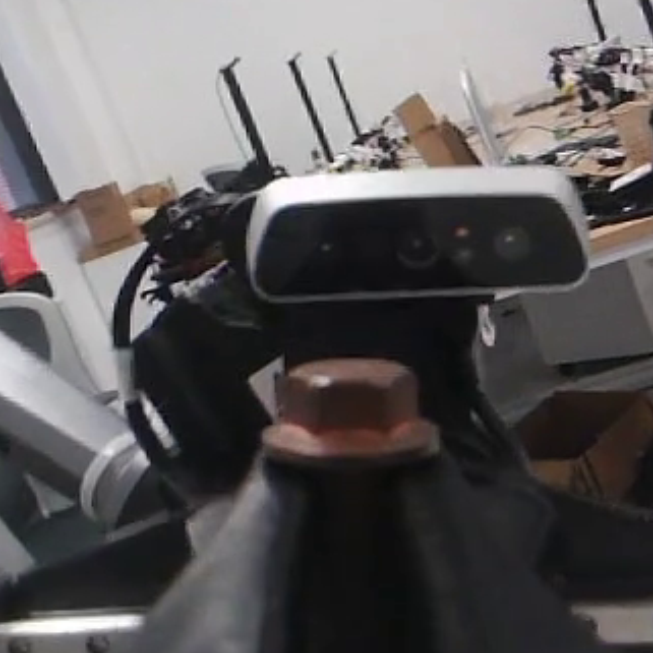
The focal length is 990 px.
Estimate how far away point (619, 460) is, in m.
2.036
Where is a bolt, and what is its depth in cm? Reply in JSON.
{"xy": [346, 411], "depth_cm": 11.0}
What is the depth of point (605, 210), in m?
1.829
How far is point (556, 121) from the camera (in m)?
3.439
